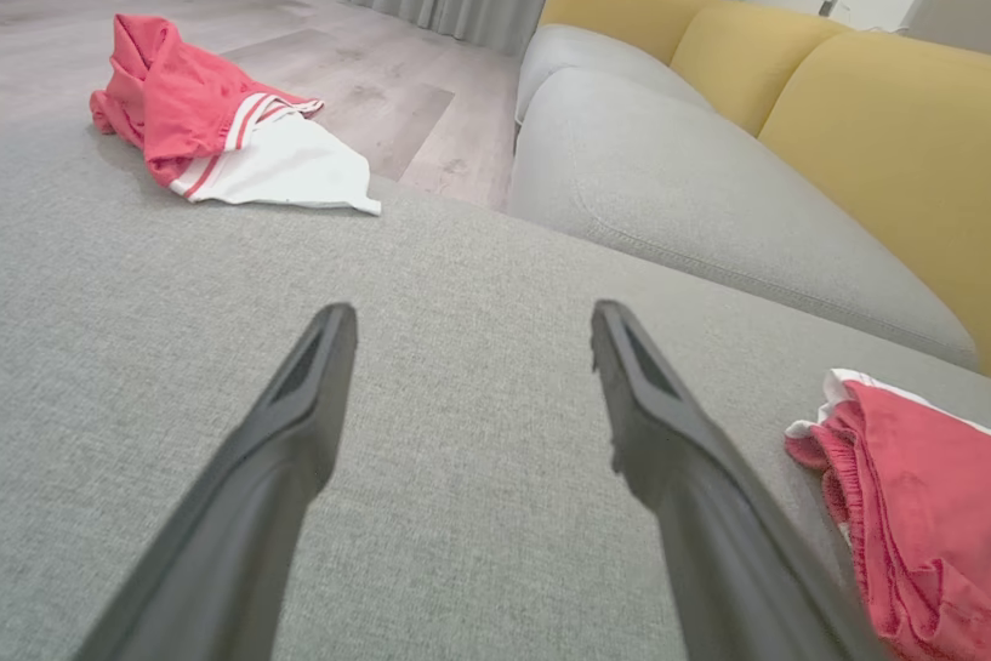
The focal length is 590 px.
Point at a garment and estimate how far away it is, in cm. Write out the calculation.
Pixel: (231, 144)
Endpoints: (114, 76), (375, 214)
Span in pixels = sqrt((375 - 114)**2 + (214 - 76)**2) = 295 px
Real span ~ 18.9 cm
Depth = focal length * real span / span in pixels = 590 * 18.9 / 295 = 37.8 cm
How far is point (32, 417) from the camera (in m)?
0.21
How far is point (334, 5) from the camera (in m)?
3.34
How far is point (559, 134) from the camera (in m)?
1.02
